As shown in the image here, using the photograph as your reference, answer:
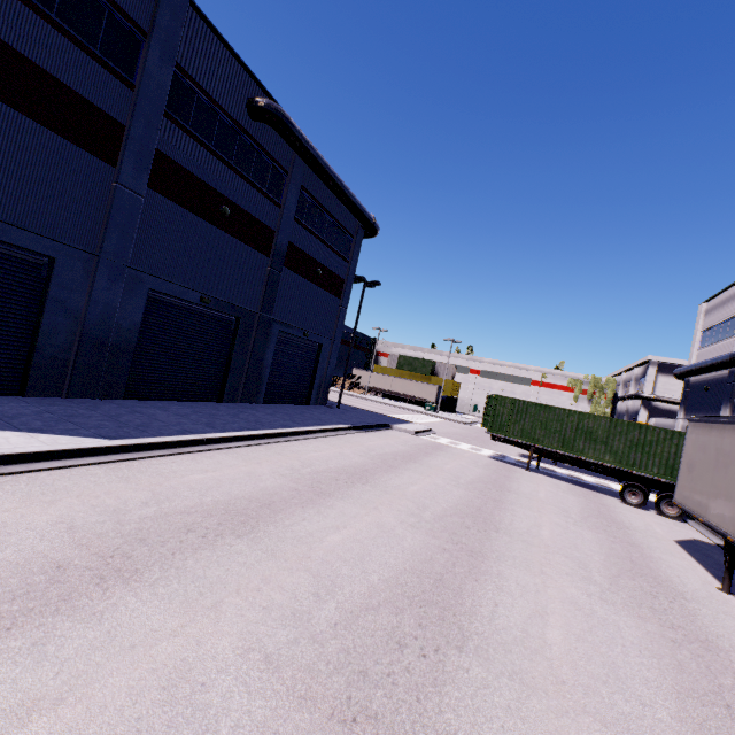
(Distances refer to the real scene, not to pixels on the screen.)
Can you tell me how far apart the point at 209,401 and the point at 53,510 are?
42.2 feet

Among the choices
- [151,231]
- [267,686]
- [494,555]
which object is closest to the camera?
[267,686]

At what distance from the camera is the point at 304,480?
9906 mm

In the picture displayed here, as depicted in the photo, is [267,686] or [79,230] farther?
[79,230]

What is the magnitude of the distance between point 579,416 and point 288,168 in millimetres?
19720

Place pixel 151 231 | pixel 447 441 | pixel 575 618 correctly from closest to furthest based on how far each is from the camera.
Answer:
pixel 575 618 → pixel 151 231 → pixel 447 441

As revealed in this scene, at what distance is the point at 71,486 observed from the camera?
22.0 ft

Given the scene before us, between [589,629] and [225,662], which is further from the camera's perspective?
[589,629]

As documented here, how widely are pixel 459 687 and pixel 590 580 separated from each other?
199 inches

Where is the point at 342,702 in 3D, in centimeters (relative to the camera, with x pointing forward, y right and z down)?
(353, -24, 322)

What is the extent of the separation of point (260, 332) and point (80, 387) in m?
8.68

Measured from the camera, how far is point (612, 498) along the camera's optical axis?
16.8 m

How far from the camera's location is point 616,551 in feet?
31.5

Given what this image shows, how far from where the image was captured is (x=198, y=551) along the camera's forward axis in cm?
551

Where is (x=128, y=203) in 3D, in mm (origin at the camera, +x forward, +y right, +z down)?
(12805, -8343, -5702)

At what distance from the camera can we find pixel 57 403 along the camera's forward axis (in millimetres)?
11297

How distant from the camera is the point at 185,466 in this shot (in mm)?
8984

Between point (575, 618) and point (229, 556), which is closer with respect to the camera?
point (229, 556)

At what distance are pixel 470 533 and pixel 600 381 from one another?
64343 mm

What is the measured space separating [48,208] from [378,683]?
47.8ft

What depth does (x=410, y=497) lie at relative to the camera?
1041cm

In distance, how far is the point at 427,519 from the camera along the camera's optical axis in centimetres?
897

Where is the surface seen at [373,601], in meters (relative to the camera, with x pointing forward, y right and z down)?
(5.23, 0.09, 3.33)
